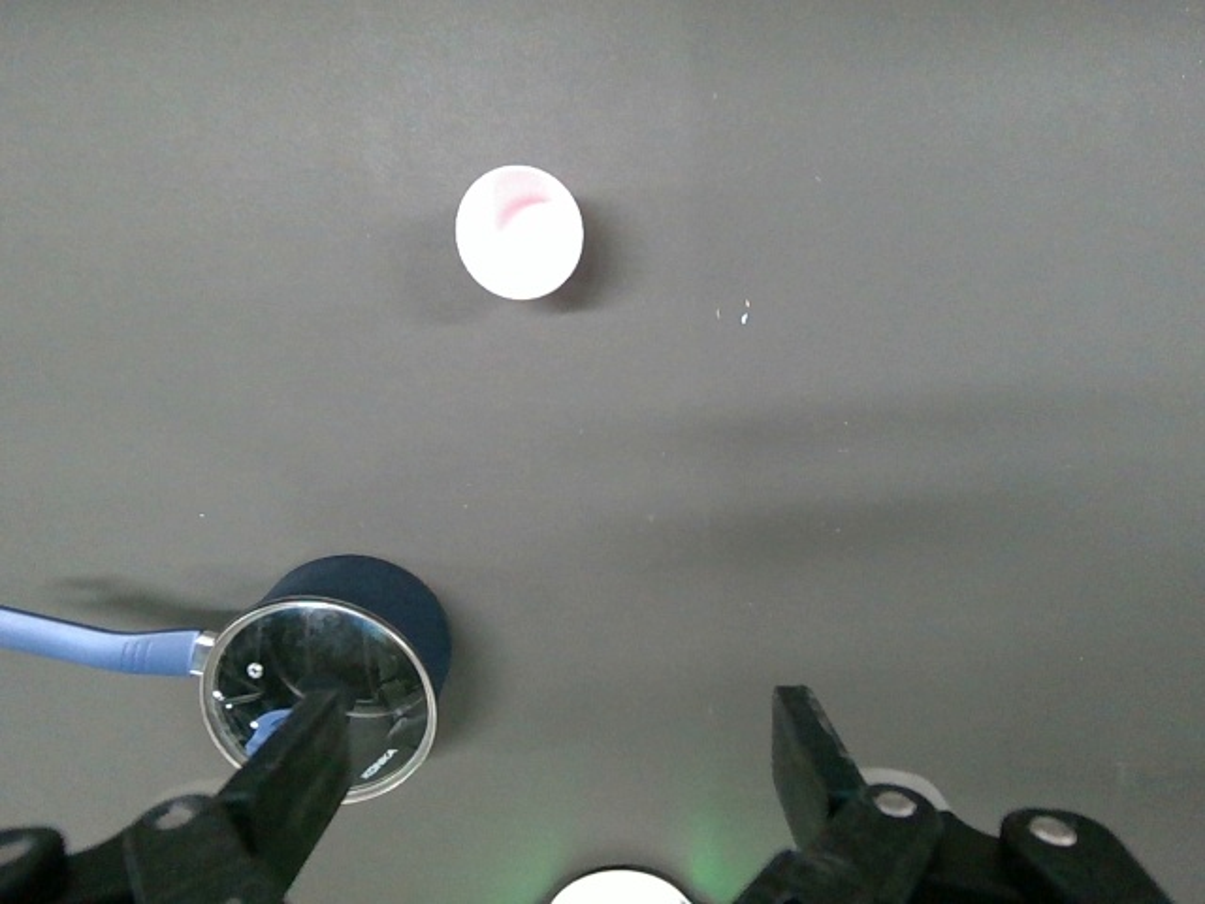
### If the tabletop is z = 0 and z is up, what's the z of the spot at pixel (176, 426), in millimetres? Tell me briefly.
The spot at pixel (176, 426) is 0mm above the tabletop.

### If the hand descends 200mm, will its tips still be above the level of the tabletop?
Yes.

